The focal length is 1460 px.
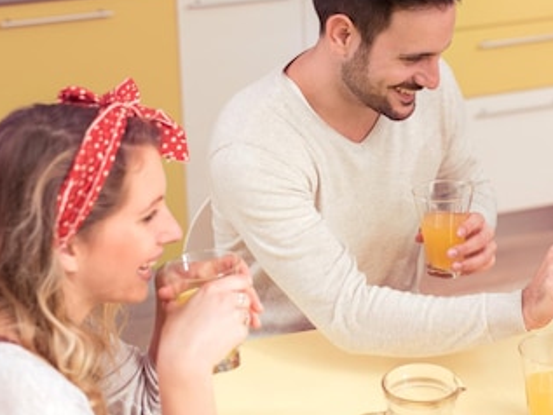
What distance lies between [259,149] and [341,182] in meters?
0.17

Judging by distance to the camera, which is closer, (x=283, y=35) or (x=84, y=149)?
(x=84, y=149)

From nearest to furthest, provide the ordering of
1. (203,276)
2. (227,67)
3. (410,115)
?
(203,276)
(410,115)
(227,67)

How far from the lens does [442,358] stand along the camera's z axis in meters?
1.90

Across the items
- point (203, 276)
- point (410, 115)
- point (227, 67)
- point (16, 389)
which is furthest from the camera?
point (227, 67)

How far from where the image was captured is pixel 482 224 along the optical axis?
2.00 meters

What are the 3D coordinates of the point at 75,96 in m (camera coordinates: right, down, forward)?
(-0.21, -0.12, 1.56)

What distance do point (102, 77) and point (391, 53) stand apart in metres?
1.40

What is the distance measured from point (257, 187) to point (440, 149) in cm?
40

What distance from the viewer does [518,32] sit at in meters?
3.60

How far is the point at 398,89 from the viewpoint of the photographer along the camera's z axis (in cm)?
202

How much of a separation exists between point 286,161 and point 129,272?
546 millimetres

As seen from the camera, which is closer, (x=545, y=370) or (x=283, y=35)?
(x=545, y=370)

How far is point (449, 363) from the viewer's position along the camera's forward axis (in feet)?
6.18

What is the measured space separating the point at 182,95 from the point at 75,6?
0.33m

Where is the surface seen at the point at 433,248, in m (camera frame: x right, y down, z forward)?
(0.22, 0.06, 2.02)

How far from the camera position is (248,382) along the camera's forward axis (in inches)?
73.1

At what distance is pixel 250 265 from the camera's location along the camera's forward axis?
7.27 ft

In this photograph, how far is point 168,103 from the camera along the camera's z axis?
3365mm

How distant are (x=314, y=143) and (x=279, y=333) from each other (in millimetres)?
294

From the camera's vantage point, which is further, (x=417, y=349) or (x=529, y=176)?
(x=529, y=176)

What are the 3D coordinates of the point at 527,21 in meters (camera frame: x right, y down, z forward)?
(0.62, -0.46, 3.59)

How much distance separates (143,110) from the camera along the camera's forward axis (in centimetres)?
158
